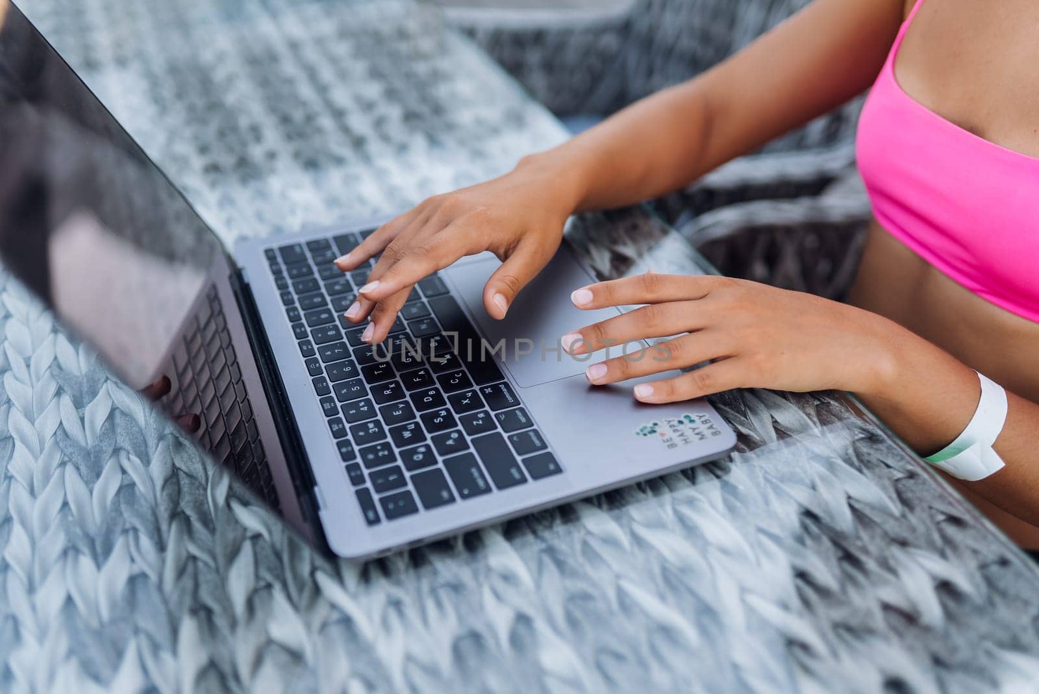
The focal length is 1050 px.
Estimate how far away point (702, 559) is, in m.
0.488
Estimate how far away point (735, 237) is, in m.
0.853
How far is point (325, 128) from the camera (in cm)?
83.0
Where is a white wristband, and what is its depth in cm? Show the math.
Location: (976, 439)
Endpoints: (958, 478), (1001, 385)
Size in the image = √((1001 − 958)² + (478 − 385)²) = 102 px
Actual size ≈ 5.5 cm
Depth = focal length × actual size ÷ size in the image = 1050 × 5.5 ÷ 102 = 56.6 cm
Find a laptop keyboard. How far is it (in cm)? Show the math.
Location: (406, 392)
Endpoints: (278, 248), (493, 489)
Size in the image = √((493 − 278)² + (489 − 248)²) = 323 px
Actual size ≈ 17.0 cm
Depth = focal length × actual size ÷ size in the image = 1050 × 17.0 ÷ 323 = 55.3 cm
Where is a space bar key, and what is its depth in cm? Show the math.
Location: (465, 340)
Endpoints: (436, 296), (491, 382)
Size in the image = √((491 − 436)² + (382 − 296)²) = 102 px
Actual size ≈ 5.8 cm
Depth = focal length × actual size ÷ size in the image = 1050 × 5.8 ÷ 102 = 59.7 cm
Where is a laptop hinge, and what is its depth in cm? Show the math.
Location: (280, 411)
Endpoints: (236, 268), (327, 553)
Size in the image = √((327 − 236)² + (553 − 268)²) = 299 px
Actual size ≈ 15.6 cm
Depth = focal length × actual size ÷ size in the image = 1050 × 15.6 ÷ 299 = 54.8 cm
